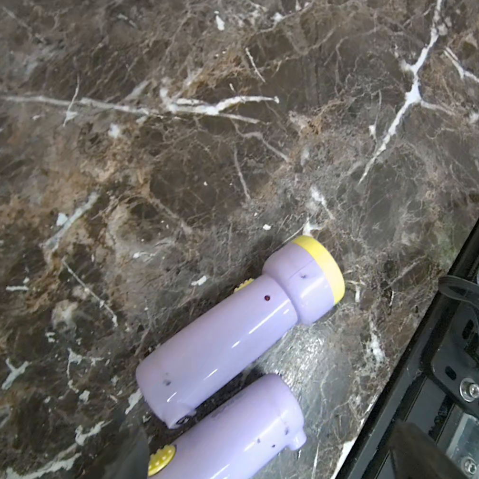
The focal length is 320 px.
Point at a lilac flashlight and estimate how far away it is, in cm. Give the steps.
Position in the image: (297, 288)
Opposite edges: (145, 400), (333, 257)
Size in the image = sqrt((333 - 145)^2 + (400 - 257)^2) = 236 px
True size: about 11.9 cm
Depth = focal length * true size / size in the image = 320 * 11.9 / 236 = 16.1 cm
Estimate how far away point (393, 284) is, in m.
0.244
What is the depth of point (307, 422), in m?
0.208
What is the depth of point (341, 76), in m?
0.262
